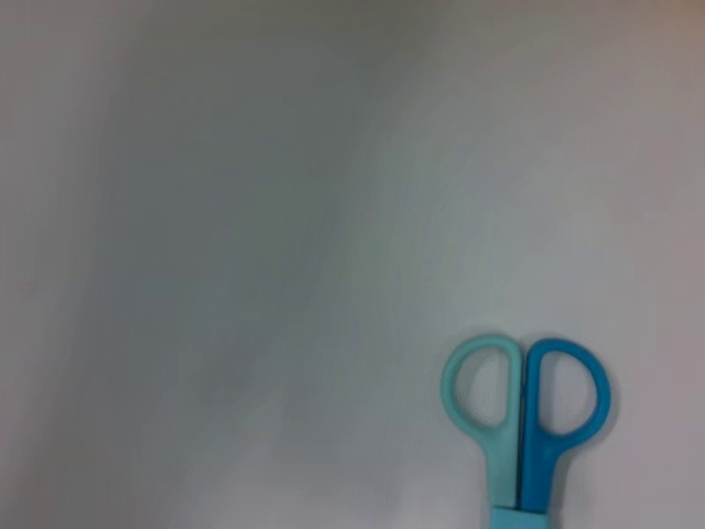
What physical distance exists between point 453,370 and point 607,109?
0.334ft

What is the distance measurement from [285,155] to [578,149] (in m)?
0.106

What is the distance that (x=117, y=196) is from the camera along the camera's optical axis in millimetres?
269

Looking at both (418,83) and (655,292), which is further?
(418,83)

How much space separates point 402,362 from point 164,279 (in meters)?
0.099

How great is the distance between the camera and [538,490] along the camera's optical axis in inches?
8.28

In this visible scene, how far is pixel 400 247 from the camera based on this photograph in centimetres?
23.8

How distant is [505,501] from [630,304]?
7.5cm

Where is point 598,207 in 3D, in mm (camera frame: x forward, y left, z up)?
(223, -79, 19)

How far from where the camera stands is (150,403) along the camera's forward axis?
25.4 centimetres

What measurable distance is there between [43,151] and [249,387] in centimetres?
13.5

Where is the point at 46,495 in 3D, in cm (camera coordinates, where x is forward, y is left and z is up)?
(26.1, 12.1, -8.9)

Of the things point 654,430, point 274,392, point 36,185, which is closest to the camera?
point 654,430

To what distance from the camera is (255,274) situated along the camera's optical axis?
250mm

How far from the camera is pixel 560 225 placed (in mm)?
225

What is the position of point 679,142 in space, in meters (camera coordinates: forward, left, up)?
(0.219, -0.104, 0.040)

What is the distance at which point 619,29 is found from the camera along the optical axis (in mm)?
228

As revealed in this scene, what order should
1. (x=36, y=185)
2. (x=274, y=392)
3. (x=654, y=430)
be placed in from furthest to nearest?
(x=36, y=185)
(x=274, y=392)
(x=654, y=430)

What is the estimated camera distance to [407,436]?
22.9 centimetres

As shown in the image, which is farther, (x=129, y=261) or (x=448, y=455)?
(x=129, y=261)

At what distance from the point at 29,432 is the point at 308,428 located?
116 millimetres

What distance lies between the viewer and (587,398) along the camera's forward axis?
0.217 metres
